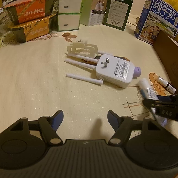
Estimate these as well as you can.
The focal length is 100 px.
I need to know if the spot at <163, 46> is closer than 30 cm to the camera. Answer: no
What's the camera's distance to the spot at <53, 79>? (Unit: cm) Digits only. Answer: 23.1
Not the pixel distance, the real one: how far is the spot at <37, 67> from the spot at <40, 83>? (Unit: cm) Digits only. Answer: 5.5
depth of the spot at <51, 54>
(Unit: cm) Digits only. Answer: 28.1
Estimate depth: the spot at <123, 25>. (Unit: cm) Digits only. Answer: 46.9
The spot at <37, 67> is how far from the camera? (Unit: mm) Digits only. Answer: 244
